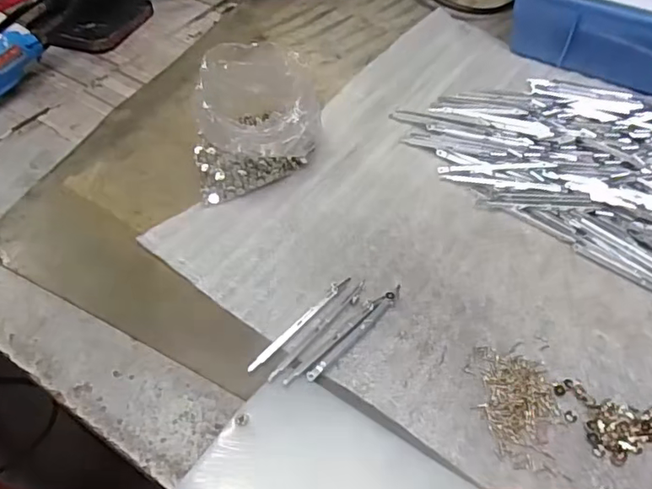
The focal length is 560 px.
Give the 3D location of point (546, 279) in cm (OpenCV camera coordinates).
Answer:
(15.3, 2.4, 39.1)

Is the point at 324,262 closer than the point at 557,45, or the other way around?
the point at 324,262

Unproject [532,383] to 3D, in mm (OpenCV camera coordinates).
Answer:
(125, 84, 338)

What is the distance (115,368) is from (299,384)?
0.381ft

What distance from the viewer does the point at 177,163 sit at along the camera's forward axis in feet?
1.521

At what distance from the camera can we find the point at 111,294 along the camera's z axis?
0.381 metres

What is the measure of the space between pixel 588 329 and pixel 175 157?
0.340 meters

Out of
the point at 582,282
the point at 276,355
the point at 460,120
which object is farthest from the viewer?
the point at 460,120

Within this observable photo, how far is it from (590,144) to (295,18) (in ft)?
1.038

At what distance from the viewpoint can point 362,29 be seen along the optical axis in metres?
0.575

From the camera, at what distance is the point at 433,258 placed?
0.401m

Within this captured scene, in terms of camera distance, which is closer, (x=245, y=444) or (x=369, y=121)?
(x=245, y=444)

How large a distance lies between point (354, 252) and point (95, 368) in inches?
7.33

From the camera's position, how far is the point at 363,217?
16.56 inches

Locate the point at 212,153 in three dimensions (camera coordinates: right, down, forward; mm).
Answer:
(-88, -71, 434)

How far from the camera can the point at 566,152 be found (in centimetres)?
43.9

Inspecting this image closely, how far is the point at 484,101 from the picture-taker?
483mm

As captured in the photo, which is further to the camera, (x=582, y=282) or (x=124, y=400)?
(x=582, y=282)

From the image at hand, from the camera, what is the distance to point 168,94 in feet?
1.678

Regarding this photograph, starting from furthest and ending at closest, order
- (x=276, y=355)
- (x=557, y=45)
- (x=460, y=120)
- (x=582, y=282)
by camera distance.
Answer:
1. (x=557, y=45)
2. (x=460, y=120)
3. (x=582, y=282)
4. (x=276, y=355)

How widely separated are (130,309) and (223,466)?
0.424 feet

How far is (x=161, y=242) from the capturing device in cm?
40.1

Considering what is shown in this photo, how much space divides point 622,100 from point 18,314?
0.503m
